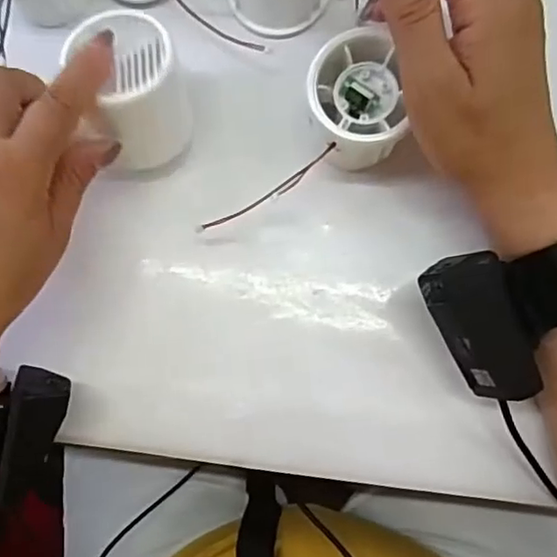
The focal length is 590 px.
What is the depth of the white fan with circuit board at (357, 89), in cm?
30.2
